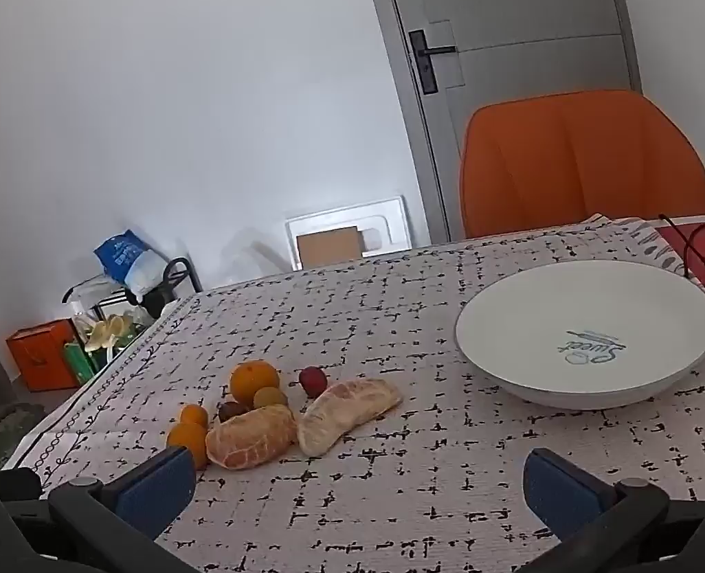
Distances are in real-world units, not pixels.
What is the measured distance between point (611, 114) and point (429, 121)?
983 mm

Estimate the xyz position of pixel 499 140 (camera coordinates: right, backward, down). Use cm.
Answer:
(25.7, -85.7, -26.0)

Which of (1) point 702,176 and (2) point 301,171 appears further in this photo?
(2) point 301,171

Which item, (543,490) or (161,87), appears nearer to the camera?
(543,490)

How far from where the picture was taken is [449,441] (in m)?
0.33

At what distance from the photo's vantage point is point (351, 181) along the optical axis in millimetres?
1902

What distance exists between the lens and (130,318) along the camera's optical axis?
83.05 inches

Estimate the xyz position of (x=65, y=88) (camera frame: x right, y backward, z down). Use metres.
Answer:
(-1.262, -1.903, -0.903)

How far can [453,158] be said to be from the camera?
180.0 cm

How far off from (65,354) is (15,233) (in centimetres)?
69.2

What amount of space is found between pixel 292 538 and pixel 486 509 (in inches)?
4.58

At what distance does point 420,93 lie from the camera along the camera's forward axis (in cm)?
172.7

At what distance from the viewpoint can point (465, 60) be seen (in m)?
1.65

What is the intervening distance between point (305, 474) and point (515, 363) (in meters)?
0.18

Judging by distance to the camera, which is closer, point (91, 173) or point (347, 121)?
point (347, 121)

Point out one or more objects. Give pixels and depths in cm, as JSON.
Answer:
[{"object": "white bowl", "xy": [494, 349], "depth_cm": 39.3}]

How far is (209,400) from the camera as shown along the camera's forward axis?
45.7 centimetres

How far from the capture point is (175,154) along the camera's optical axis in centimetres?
197.2
